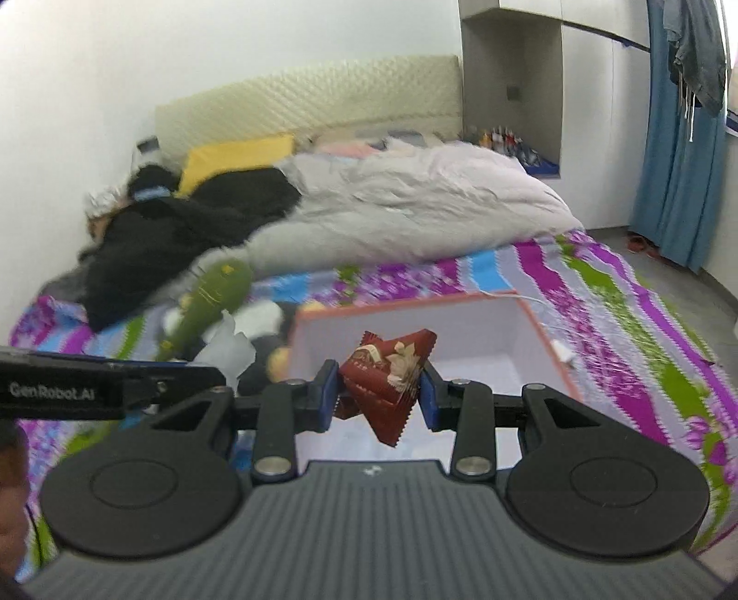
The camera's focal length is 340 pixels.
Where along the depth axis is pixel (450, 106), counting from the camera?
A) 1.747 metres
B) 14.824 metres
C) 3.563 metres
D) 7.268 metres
A
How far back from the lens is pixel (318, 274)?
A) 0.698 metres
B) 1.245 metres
A
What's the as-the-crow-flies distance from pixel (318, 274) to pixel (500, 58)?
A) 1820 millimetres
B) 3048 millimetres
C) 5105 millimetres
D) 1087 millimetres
A
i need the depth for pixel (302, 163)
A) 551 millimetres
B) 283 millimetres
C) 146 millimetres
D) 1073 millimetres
D
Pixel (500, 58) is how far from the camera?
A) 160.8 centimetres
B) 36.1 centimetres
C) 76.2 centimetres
A
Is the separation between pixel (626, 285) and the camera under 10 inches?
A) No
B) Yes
A
